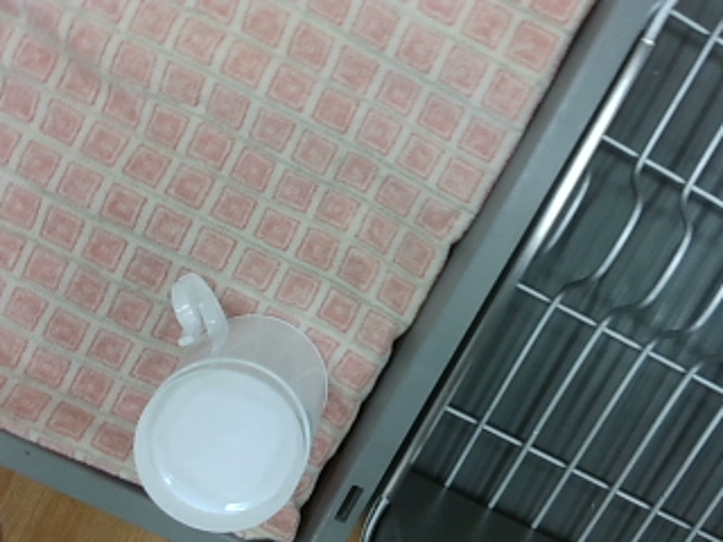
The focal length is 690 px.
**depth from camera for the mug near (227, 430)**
270 millimetres

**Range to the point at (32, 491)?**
456 millimetres

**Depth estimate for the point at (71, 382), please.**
340 millimetres

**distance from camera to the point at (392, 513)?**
334 millimetres

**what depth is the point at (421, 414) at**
329 millimetres

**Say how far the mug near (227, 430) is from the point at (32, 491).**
263 millimetres

